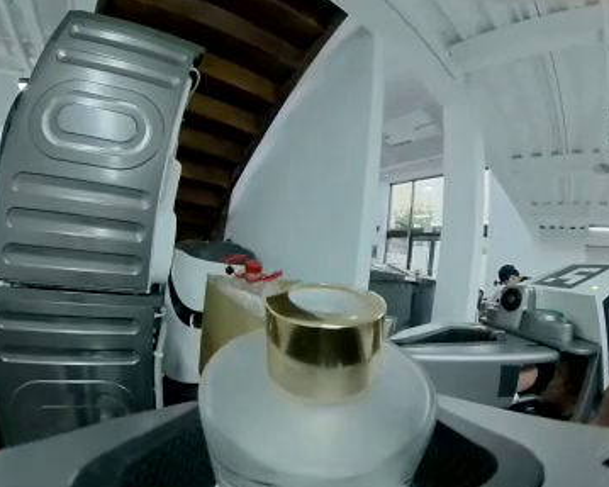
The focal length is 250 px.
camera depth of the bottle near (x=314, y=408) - 6.8 cm
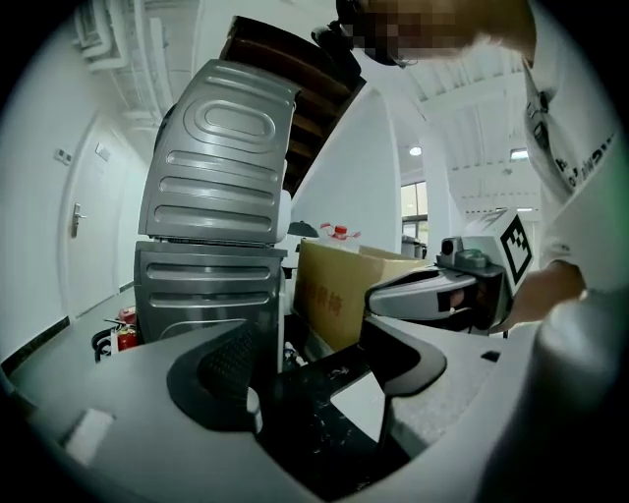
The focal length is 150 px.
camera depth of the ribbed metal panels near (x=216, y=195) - 40.9 cm
